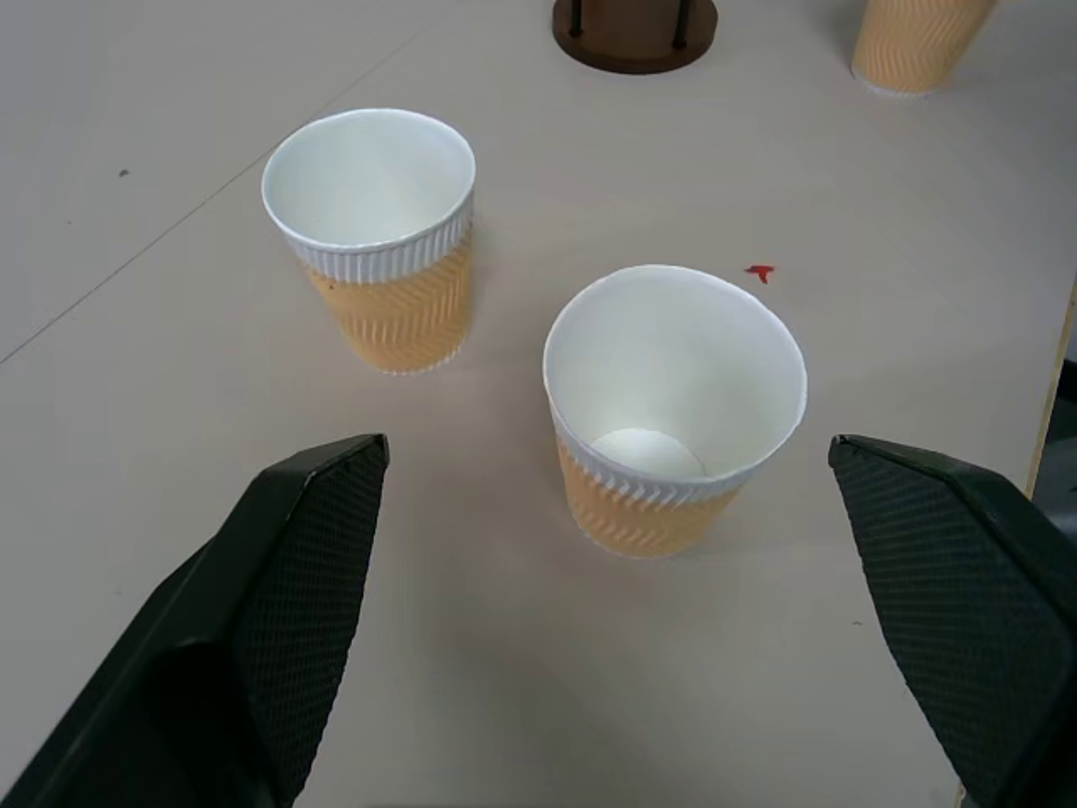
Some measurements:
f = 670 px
The cup at (367, 192) — how wide is it in reality?
(A) 62 millimeters
(B) 103 millimeters
(C) 38 millimeters
Answer:
(A) 62 millimeters
How long do you think the cup at (367, 192) is?
(A) 212 millimeters
(B) 97 millimeters
(C) 44 millimeters
(D) 461 millimeters
Answer:
(B) 97 millimeters
